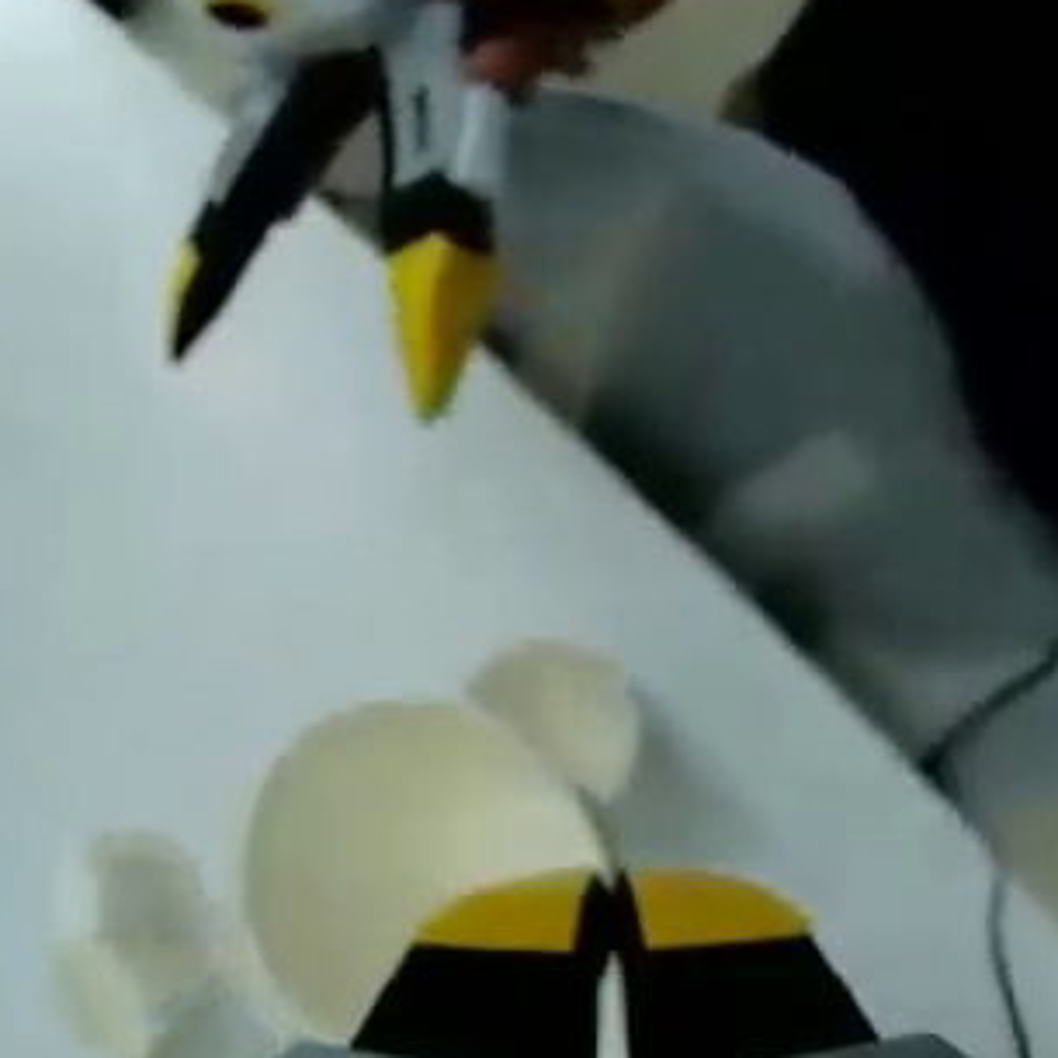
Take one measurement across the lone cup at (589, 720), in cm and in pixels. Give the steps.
Real span ≈ 6.7 cm
Edges: (507, 649), (635, 760)
Apparent span = √((635 − 507)² + (760 − 649)²) = 169 px
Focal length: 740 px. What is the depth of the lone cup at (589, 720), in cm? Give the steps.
Depth = focal length × real span ÷ apparent span = 740 × 6.7 ÷ 169 = 29.3 cm
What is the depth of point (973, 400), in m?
0.273
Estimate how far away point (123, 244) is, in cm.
47.4
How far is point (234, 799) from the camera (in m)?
0.372
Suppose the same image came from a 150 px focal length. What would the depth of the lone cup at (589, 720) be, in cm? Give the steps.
Depth = focal length × real span ÷ apparent span = 150 × 6.7 ÷ 169 = 5.9 cm
